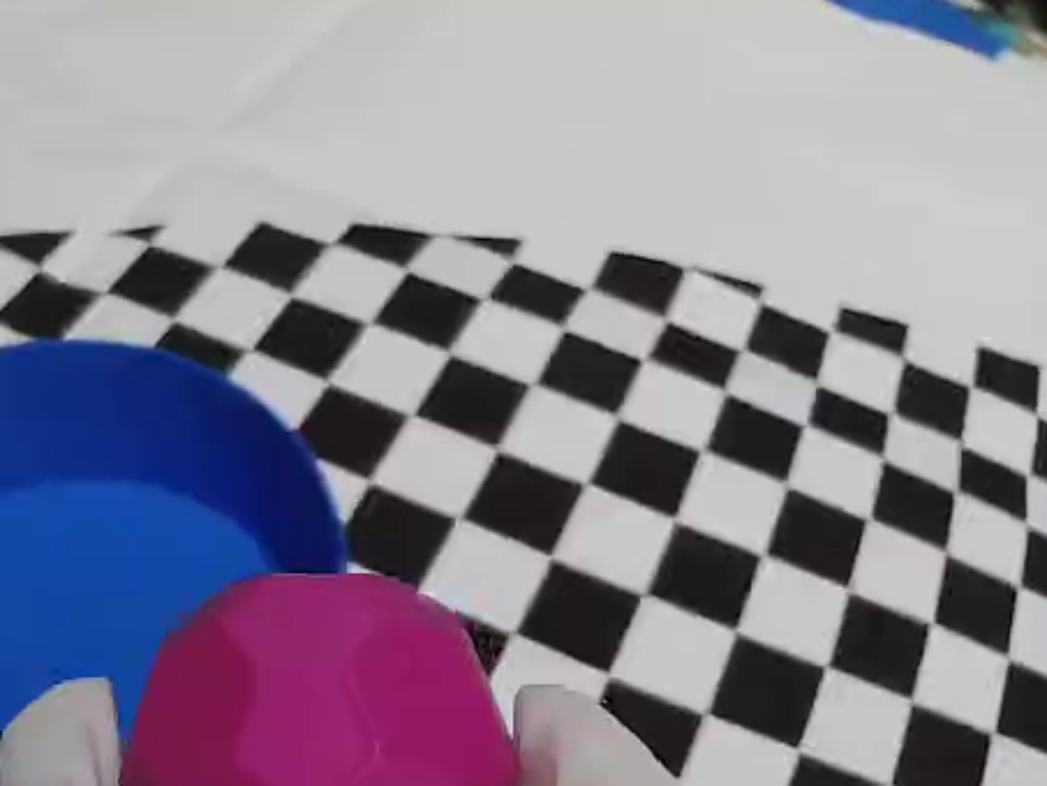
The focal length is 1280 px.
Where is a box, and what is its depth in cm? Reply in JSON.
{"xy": [10, 586], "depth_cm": 24.1}
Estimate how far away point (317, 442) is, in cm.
26.9
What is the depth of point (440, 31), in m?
0.377
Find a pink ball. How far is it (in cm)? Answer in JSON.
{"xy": [322, 761], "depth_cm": 10.9}
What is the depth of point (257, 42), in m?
0.368
